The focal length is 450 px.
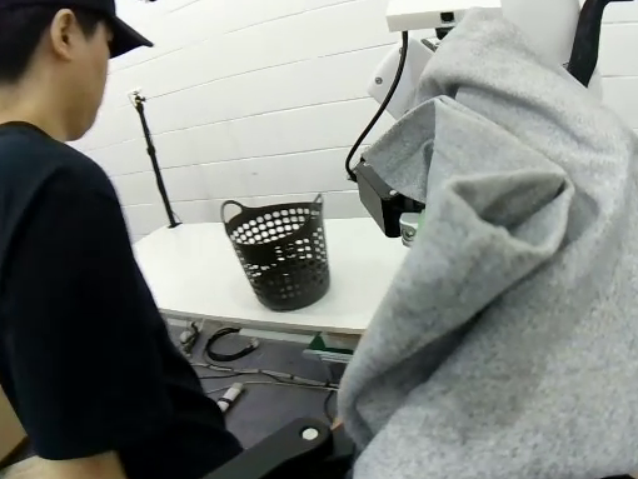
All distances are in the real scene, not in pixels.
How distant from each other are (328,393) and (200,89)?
1.481 metres

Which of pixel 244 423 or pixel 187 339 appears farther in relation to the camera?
pixel 187 339

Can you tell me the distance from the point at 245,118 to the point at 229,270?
34.08 inches

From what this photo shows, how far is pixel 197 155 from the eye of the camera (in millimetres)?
2093

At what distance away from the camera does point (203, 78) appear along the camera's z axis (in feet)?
6.252

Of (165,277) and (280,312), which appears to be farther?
(165,277)

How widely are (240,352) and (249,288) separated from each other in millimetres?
1278

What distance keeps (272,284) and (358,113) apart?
941 millimetres

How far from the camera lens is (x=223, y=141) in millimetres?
2000

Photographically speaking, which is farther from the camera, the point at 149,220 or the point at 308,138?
the point at 149,220

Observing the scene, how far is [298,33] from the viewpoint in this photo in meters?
1.660

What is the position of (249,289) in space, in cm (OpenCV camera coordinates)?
(-18.2, 13.1, 117.1)

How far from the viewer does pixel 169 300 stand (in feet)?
3.966

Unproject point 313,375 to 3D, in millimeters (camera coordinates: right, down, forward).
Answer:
(-30, 643, 2071)

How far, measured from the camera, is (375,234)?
131.8 centimetres

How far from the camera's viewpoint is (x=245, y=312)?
1077 mm

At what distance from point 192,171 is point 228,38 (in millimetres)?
682

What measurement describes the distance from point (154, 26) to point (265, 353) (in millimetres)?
1725

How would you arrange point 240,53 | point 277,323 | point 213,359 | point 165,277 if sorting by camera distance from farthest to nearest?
1. point 213,359
2. point 240,53
3. point 165,277
4. point 277,323

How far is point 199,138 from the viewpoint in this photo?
2.041 meters

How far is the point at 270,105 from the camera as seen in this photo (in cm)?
183.2

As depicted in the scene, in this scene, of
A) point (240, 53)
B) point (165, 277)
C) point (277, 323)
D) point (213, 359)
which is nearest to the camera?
point (277, 323)

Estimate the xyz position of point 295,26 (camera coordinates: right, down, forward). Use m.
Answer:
(-0.098, -0.839, 1.654)
